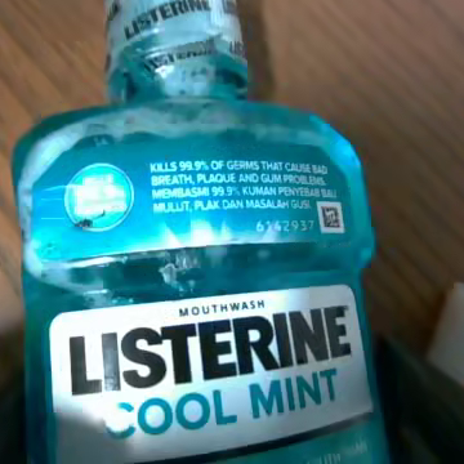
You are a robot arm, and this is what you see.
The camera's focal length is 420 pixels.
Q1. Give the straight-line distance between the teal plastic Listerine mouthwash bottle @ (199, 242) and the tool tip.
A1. ~42 mm

